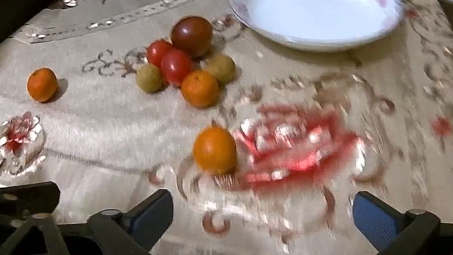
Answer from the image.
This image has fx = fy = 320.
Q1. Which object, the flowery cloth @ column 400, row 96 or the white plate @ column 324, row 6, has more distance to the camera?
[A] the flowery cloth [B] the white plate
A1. [B]

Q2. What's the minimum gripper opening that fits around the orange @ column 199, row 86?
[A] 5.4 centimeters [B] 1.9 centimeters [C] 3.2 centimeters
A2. [C]

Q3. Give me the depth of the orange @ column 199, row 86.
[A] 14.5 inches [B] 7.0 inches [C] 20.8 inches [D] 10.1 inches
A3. [D]

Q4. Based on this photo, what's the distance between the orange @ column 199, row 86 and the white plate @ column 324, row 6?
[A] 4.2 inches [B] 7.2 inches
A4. [B]

